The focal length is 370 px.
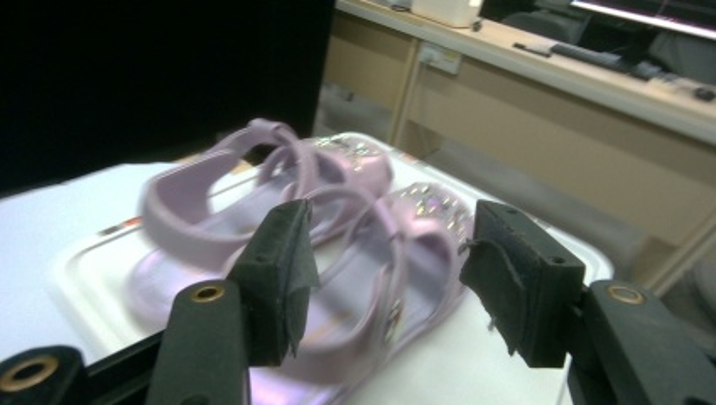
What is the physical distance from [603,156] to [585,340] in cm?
152.5

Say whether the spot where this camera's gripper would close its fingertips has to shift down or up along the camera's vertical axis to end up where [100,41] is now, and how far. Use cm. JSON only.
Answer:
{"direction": "up", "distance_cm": 36.7}

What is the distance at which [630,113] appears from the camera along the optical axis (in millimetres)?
1195

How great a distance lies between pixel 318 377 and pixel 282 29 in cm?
126.8

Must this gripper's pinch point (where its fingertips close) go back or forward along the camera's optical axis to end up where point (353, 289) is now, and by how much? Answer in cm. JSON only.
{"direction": "forward", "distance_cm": 8.4}

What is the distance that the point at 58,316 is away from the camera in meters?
0.333

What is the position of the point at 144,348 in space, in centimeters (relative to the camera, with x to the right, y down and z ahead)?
(-3.7, 2.5, 6.3)

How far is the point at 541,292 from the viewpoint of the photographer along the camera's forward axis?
2.90 inches

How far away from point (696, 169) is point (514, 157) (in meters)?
0.570

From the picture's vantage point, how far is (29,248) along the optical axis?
383 mm

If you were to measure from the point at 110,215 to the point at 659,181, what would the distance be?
157.3 cm

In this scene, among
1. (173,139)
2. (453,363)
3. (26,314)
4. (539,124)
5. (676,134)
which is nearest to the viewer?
(453,363)

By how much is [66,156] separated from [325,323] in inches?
38.31

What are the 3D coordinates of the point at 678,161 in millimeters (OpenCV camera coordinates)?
(1055, -136, 1199)

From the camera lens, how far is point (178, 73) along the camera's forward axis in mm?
986

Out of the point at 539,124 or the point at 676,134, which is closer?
the point at 676,134

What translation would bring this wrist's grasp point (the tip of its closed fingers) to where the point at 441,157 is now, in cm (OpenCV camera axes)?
(50.6, -28.0, 213.9)

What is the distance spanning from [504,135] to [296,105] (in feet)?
2.789

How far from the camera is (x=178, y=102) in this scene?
3.350 feet

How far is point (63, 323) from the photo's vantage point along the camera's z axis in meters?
0.329

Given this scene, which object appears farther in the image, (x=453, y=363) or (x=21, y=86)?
(x=21, y=86)

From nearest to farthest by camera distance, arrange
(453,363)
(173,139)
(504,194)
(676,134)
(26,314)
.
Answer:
(453,363) → (26,314) → (173,139) → (676,134) → (504,194)

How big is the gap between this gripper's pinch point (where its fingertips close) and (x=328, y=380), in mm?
54

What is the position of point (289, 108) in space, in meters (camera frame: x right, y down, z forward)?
(-0.257, -0.355, 1.393)

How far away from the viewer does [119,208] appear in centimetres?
45.3

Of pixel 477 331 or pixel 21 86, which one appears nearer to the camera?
pixel 477 331

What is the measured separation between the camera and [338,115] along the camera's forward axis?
7.746ft
